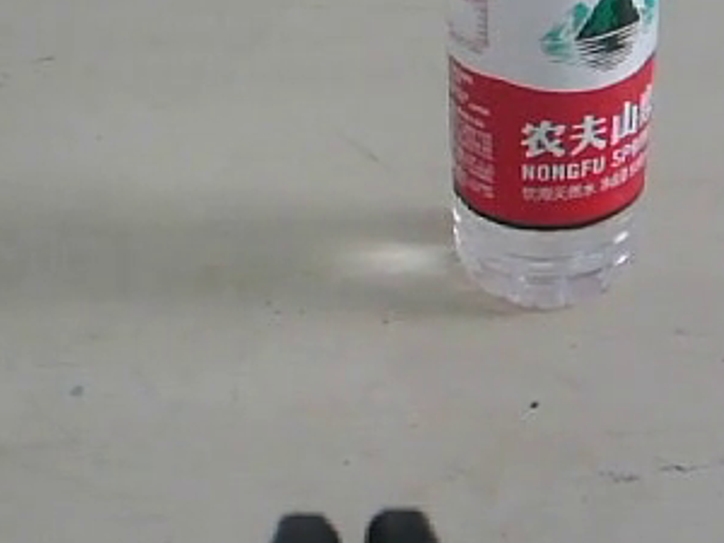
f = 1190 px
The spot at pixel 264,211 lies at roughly 0.46 m from the camera.
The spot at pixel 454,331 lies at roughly 0.40 m from the camera.
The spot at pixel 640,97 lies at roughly 0.36 m from the camera.
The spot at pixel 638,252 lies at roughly 0.42 m from the camera.
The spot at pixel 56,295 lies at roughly 0.43 m from the camera.
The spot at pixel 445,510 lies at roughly 0.34 m from the camera.
